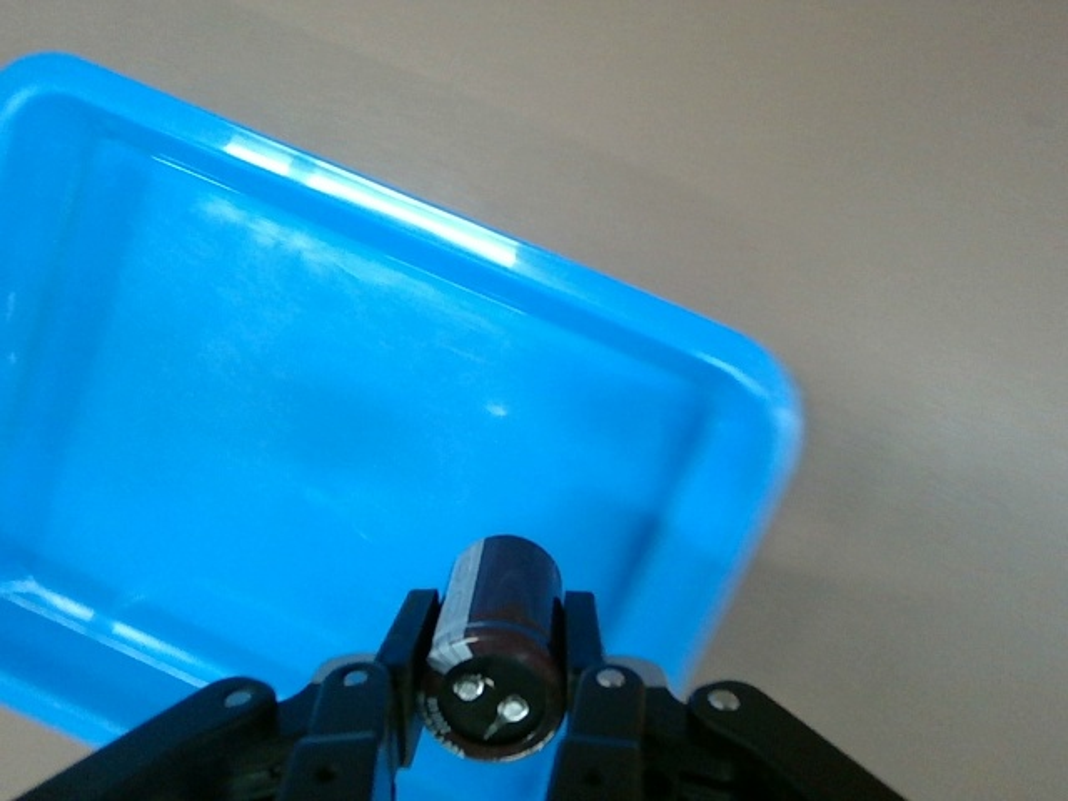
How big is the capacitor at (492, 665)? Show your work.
True size ≈ 5.1 cm
Endpoints: (492, 538), (492, 760)
Size in the image = 760 - 538 = 222 px
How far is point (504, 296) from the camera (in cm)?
25.5
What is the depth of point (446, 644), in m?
0.123
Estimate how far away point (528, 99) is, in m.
0.250
